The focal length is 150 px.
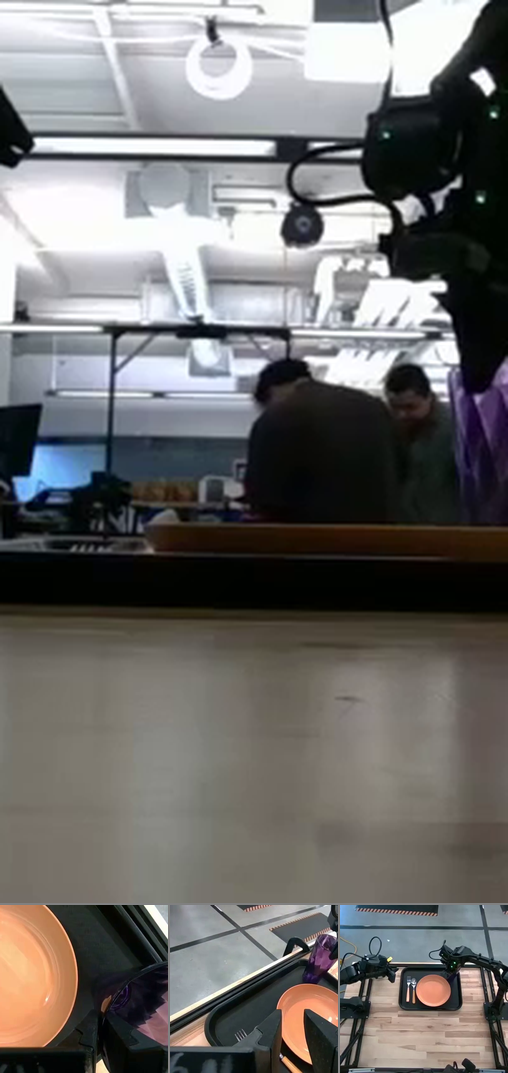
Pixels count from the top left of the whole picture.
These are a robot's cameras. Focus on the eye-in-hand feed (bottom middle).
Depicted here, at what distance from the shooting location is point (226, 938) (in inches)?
81.50

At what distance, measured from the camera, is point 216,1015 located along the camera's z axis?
39.8cm

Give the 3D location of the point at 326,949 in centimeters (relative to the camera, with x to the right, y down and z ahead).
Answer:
(19.9, -11.0, 39.0)

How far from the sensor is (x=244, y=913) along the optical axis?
8.414 ft

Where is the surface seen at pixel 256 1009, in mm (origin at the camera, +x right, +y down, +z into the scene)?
(7, 59, 435)

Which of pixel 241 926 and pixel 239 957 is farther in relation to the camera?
pixel 241 926

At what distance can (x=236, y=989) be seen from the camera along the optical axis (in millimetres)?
452

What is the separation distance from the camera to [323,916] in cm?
298.1

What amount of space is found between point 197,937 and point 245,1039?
7.089 ft

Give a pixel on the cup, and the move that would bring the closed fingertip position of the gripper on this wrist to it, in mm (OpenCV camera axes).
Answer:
[321,957], offset (167, -111, 310)

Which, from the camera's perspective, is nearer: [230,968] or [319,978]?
[319,978]

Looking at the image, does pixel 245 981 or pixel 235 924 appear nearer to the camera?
pixel 245 981

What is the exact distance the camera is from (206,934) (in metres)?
2.074

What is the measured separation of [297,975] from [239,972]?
4.038 ft

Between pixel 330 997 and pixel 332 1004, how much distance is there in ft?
0.072

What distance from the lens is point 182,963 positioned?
1710mm

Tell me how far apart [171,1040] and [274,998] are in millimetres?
276

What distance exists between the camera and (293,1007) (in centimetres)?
44.6
